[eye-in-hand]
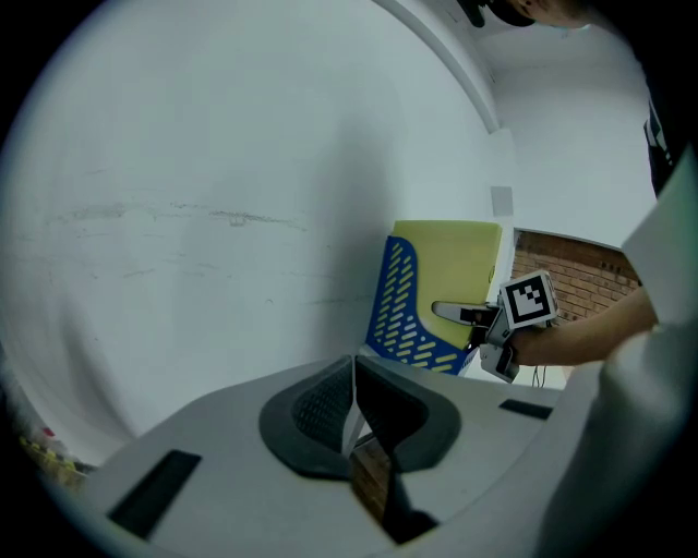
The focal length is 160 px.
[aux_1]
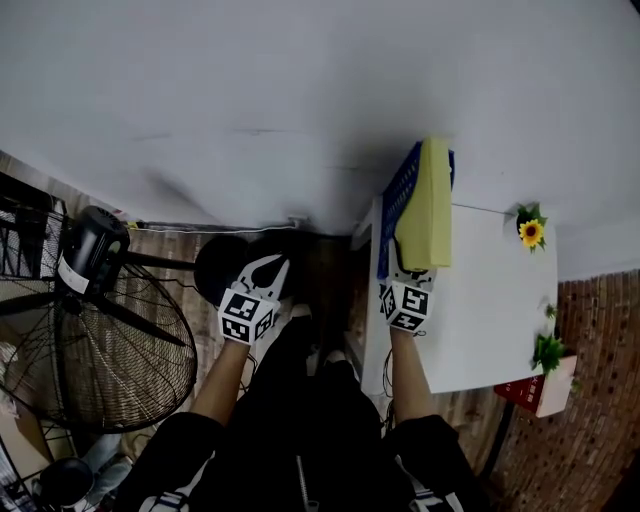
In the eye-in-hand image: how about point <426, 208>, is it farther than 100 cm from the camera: no
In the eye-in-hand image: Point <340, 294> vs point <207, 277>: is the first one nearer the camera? no
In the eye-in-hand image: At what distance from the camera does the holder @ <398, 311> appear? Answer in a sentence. It's 35.3 cm away.
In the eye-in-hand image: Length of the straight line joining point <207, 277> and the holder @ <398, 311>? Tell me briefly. 37.3 cm or so.
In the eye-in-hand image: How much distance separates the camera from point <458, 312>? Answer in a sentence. Point <458, 312> sits about 23.4 cm away.
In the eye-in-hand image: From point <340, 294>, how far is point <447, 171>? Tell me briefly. About 59.1 cm, straight-line.
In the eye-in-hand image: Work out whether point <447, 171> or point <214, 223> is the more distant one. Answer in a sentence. I'd go with point <447, 171>.
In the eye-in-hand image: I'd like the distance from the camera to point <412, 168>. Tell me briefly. Maybe 40.0 cm.
